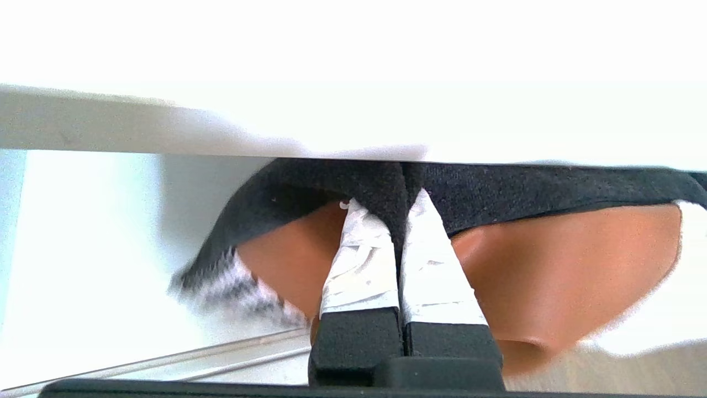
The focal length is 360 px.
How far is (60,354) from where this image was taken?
325 millimetres

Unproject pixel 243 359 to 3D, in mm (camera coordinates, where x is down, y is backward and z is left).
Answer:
(166, -383, 119)

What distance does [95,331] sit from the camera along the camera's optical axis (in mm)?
341

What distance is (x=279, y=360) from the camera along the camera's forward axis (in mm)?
395

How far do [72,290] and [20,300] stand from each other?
0.124 ft

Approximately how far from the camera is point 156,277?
0.376m

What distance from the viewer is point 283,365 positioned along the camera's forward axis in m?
0.395

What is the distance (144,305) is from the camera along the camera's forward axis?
365 millimetres

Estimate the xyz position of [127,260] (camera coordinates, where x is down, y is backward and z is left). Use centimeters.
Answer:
(5.8, -36.9, 23.5)

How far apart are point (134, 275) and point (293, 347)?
0.186 meters

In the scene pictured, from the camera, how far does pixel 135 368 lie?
0.344 m

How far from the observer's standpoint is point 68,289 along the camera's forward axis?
0.342 meters

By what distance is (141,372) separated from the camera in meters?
0.347

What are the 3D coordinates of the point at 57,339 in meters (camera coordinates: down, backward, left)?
(0.124, -0.328, 0.274)

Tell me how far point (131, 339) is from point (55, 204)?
0.155 m

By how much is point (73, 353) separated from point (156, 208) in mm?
154
